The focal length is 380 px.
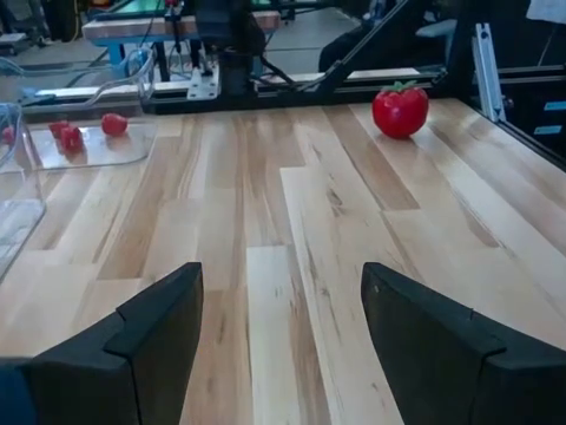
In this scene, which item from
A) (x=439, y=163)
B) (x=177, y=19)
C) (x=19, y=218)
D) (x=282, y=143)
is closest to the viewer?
(x=19, y=218)

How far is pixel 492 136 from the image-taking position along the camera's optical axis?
51.5cm

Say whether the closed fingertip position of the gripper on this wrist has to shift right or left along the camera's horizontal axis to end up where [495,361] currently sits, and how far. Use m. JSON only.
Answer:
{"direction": "right", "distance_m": 0.031}

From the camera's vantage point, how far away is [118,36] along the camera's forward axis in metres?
1.404

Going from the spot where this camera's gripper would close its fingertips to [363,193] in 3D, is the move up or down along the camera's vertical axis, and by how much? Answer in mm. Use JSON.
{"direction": "up", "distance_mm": 40}

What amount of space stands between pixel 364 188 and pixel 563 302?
19.2cm

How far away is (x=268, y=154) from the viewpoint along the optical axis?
1.565 ft

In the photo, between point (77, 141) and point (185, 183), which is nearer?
point (185, 183)

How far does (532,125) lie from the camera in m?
0.662

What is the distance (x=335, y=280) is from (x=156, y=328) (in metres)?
0.244

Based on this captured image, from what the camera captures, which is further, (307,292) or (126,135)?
(126,135)

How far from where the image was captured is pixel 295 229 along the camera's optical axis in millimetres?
352

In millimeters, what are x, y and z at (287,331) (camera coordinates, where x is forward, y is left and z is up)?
(260, -2, -80)

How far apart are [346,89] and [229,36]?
202mm

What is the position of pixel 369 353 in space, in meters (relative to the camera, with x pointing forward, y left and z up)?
(0.247, -0.055, -0.090)

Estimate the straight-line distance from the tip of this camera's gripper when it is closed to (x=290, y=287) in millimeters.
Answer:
187

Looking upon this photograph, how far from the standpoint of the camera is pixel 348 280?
30.0 centimetres

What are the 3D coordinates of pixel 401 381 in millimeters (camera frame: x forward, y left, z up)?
(87, -26, -38)

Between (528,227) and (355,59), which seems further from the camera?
(355,59)

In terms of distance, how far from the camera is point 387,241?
1.115ft

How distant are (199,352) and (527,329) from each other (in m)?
0.218

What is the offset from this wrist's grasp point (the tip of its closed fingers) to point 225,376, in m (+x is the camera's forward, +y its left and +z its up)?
(0.121, 0.037, -0.080)

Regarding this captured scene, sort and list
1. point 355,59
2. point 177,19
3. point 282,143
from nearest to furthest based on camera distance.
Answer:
point 282,143 → point 355,59 → point 177,19

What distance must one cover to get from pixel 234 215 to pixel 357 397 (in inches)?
7.98

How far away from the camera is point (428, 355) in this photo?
7.6 centimetres

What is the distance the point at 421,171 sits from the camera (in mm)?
440

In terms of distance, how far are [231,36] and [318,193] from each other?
0.940 feet
